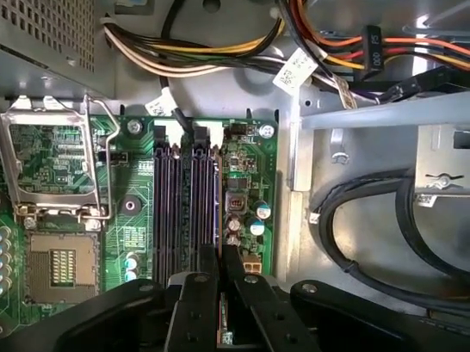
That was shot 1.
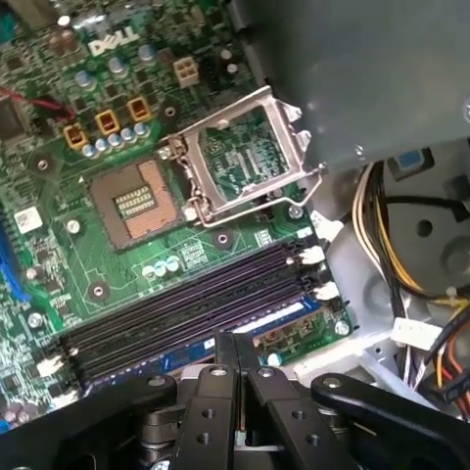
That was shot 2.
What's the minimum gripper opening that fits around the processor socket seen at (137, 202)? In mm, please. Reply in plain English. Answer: The true width of the processor socket seen at (137, 202) is 40 mm.
